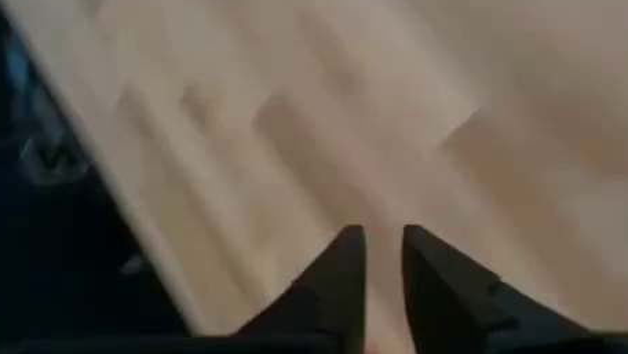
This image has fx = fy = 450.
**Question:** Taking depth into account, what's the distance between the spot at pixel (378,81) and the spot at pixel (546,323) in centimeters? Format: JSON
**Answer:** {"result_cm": 22}

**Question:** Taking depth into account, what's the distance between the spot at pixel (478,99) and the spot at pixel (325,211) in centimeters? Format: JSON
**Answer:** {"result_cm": 13}

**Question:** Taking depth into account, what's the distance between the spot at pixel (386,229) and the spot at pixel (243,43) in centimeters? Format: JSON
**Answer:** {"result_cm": 17}

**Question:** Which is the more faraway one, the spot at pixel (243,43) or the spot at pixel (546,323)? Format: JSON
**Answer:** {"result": "spot at pixel (243,43)"}

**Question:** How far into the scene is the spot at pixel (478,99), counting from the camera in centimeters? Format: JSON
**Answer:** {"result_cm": 23}

